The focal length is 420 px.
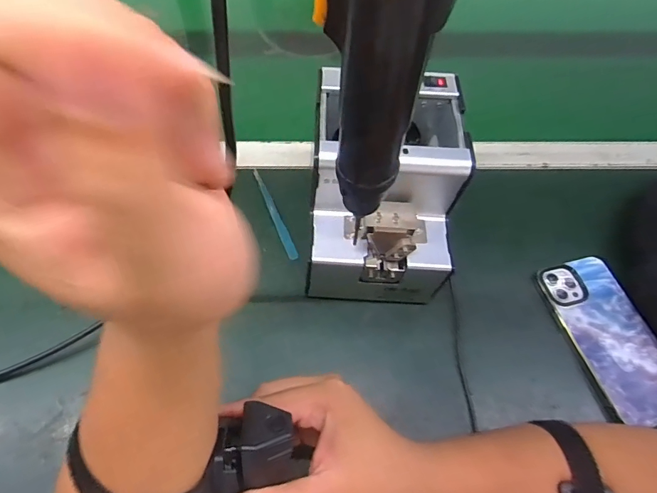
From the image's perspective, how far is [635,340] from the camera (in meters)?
0.427

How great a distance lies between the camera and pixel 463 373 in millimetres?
405

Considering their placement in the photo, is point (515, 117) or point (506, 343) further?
point (515, 117)

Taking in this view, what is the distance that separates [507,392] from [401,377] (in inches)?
3.80

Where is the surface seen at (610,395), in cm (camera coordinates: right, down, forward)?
(25.4, 13.5, 40.3)

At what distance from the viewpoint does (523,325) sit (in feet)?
1.425

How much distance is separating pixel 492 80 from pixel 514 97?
80 mm

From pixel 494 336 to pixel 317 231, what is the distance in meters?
0.206

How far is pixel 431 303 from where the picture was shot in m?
0.435

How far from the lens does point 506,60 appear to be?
1148 mm

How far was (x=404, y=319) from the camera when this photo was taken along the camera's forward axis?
1.420 feet

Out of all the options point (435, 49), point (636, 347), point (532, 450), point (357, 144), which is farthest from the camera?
point (435, 49)

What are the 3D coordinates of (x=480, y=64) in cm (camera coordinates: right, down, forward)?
(42.7, -51.6, 122.7)

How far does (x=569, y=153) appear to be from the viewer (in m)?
0.528

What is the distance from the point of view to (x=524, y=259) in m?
0.486

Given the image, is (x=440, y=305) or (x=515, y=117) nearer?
(x=440, y=305)

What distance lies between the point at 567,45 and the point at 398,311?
0.850 meters

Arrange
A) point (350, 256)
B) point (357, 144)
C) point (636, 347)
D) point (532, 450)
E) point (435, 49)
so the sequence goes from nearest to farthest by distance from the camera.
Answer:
point (357, 144) → point (532, 450) → point (350, 256) → point (636, 347) → point (435, 49)

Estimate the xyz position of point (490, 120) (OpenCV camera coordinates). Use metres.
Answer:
(0.490, -0.386, 1.330)

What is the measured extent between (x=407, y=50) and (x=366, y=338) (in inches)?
12.38

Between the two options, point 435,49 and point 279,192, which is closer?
point 279,192

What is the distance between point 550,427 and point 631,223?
0.263 meters

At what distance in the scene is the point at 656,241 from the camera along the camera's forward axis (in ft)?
1.489
